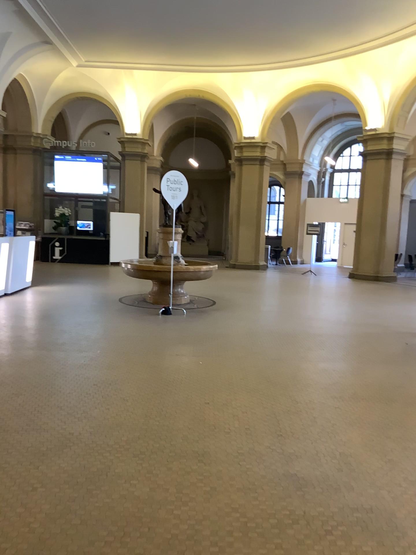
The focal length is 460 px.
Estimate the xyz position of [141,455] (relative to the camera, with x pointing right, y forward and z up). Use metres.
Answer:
(-0.44, 3.03, -1.21)

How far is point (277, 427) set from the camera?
356 cm

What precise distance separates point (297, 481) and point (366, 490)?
0.41 meters

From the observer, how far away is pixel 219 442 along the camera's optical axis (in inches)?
128

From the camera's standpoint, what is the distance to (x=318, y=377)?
15.4 feet

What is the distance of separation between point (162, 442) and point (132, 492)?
0.62 meters

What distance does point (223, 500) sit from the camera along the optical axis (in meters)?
2.58

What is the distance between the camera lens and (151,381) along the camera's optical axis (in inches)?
174

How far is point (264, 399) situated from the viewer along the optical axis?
4.11 metres

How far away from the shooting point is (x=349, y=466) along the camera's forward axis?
3021 millimetres

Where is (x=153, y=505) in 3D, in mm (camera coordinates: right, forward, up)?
(-291, 2506, -1274)

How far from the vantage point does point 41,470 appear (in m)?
2.80

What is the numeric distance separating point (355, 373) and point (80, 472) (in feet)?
10.3

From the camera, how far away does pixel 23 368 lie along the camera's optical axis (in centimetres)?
458

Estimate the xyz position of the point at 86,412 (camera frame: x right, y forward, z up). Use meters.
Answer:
(-0.96, 3.67, -1.12)
